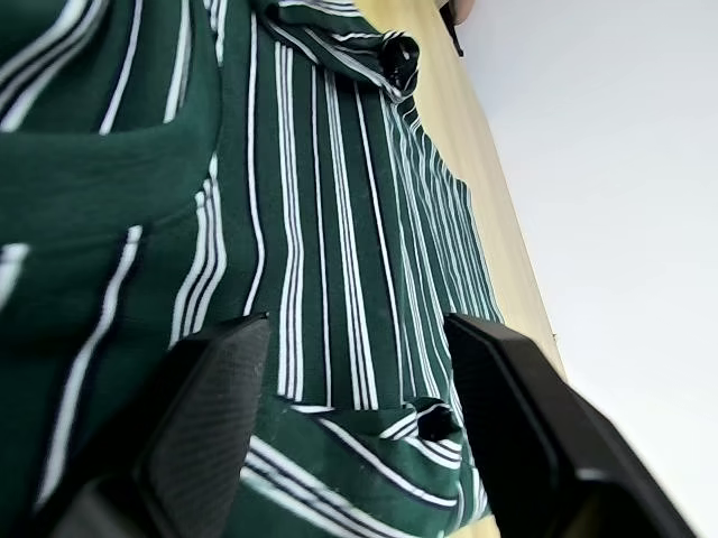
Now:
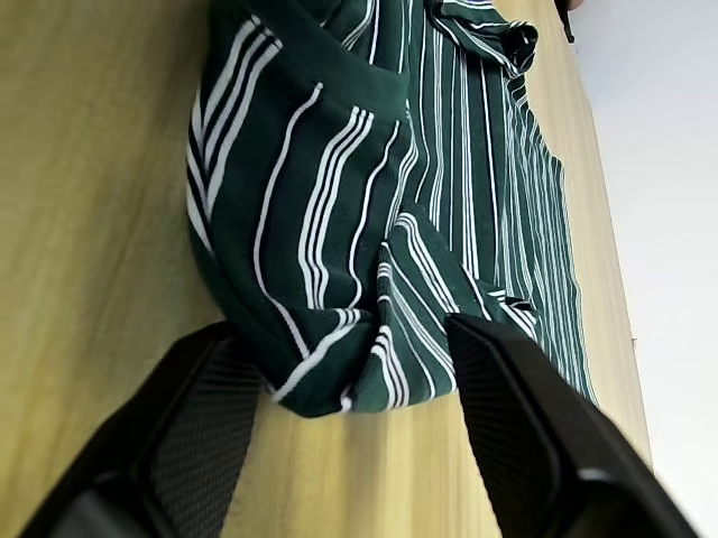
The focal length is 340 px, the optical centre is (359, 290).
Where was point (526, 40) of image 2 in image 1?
[407, 55]
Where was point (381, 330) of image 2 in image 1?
out of view
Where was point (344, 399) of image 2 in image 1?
out of view
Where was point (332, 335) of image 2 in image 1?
out of view
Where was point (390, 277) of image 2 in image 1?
out of view
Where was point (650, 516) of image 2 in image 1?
on the gripper
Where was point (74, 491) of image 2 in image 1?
on the gripper
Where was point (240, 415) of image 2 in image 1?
on the gripper
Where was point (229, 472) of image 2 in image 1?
on the gripper
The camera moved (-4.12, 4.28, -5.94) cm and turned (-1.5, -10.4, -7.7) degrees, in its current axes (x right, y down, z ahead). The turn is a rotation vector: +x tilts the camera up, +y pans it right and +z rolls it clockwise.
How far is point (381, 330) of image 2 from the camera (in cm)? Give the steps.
Same point in image 1: out of view, so can't triangulate
Depth: about 10.8 cm
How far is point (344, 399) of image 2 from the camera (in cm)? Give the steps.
Same point in image 1: out of view, so can't triangulate
Depth: about 9.0 cm
